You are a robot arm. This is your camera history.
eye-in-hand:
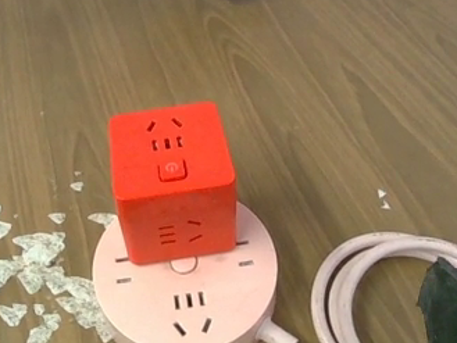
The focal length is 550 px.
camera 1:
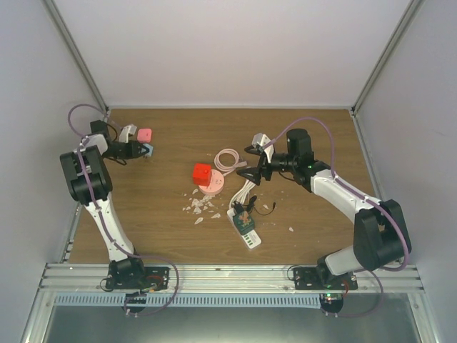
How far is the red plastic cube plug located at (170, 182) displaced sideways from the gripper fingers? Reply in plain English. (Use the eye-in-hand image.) Relative to the jaws, the side-to-side position of the red plastic cube plug located at (170, 182) is 0.2 cm to the right.
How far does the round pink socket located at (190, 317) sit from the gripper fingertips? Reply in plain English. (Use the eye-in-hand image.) The gap between the jaw tips and the round pink socket located at (190, 317) is about 18.9 cm.
